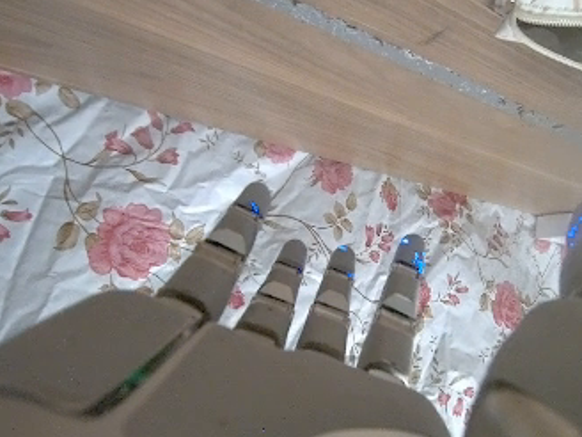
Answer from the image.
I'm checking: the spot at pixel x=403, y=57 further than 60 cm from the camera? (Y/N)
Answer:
N
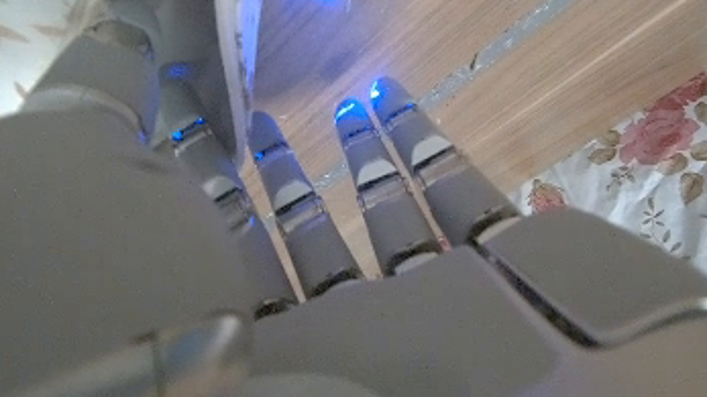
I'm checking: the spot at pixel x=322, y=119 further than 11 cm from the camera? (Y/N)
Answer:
Y
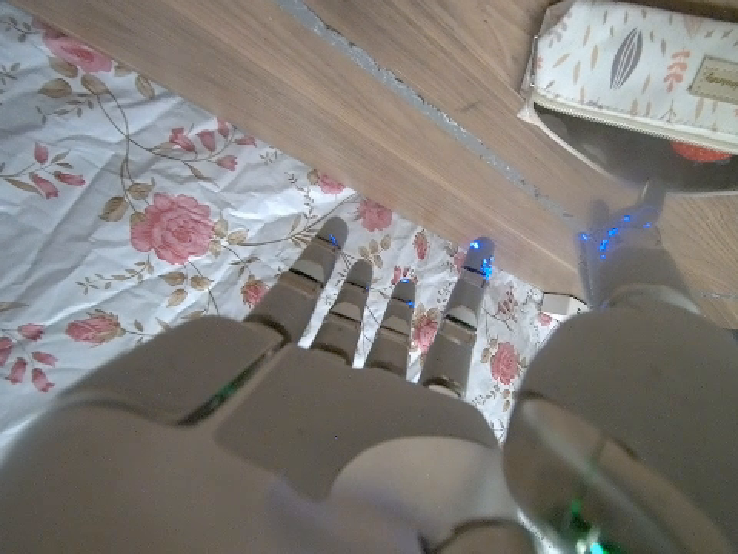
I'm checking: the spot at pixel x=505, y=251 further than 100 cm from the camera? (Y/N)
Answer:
N
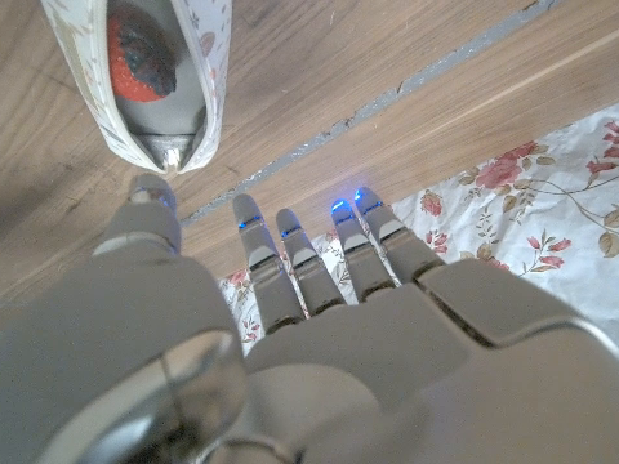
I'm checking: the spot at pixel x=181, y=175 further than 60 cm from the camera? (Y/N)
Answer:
N
